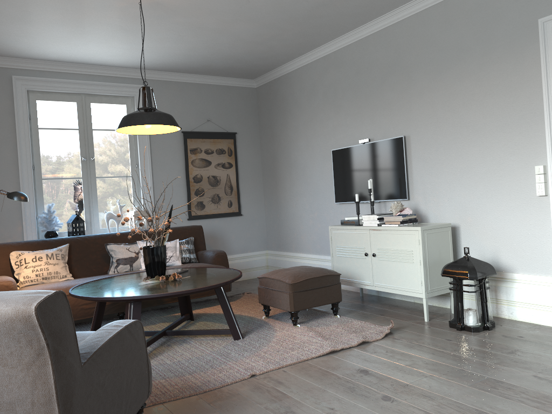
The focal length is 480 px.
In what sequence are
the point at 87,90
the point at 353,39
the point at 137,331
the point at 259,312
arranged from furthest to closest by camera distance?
the point at 87,90, the point at 353,39, the point at 259,312, the point at 137,331

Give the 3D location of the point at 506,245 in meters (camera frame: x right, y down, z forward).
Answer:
(1.81, 0.32, 3.74)

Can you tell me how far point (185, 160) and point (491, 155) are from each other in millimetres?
3669

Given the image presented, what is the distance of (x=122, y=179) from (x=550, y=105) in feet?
14.7

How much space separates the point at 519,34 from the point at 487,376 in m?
2.48

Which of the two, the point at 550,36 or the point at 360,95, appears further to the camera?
the point at 360,95

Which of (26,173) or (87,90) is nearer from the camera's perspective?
(26,173)

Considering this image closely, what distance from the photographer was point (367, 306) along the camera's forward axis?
4.46 meters

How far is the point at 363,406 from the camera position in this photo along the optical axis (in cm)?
236

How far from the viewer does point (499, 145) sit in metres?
3.74

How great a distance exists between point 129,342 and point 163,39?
141 inches

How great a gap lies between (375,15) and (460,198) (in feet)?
6.28

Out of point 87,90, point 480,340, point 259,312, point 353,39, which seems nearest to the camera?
point 480,340

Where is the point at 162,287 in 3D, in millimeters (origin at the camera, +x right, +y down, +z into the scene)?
(-802, 592, 3379)

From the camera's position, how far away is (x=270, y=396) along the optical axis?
256cm

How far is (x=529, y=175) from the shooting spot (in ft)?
11.7

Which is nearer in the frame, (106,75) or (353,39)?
(353,39)

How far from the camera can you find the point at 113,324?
2.10 meters

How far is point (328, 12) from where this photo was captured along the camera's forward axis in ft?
14.4

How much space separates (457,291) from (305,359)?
4.20 ft

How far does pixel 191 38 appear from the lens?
4811 mm

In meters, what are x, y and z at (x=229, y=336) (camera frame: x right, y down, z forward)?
(-0.36, 1.03, 3.74)

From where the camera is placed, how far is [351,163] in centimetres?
513
